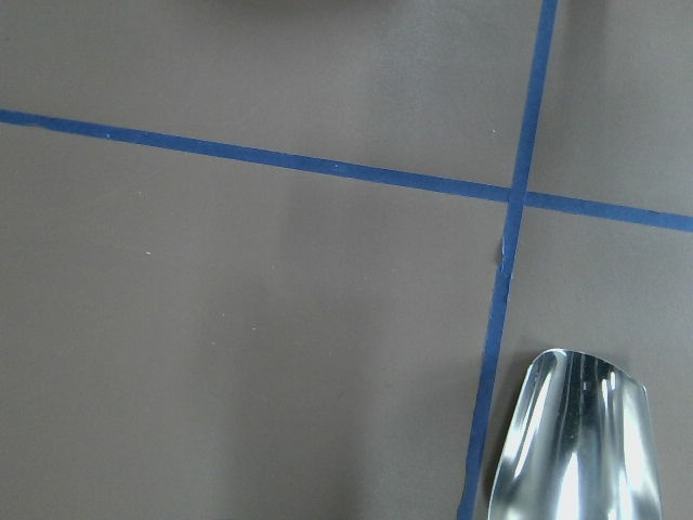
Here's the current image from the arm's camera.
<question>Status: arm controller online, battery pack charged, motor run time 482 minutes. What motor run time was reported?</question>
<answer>482 minutes</answer>
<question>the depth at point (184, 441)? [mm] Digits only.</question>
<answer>336</answer>
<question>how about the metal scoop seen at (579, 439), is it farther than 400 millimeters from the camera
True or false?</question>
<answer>false</answer>
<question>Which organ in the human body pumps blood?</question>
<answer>The heart</answer>
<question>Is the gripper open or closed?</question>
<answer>I can't tell, because the gripper's jaws can't be clearly made out in this view.</answer>
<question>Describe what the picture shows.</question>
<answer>A plain grey-brown surface is crossed by two blue lines, with a shiny, curved metal object at the lower right and part of something brownish at the top edge.</answer>
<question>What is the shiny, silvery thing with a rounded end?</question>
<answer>It's a smooth, curved metal piece that looks like a scoop or a gripper finger, but I can't be sure which.</answer>
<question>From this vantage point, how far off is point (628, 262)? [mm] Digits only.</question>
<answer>324</answer>
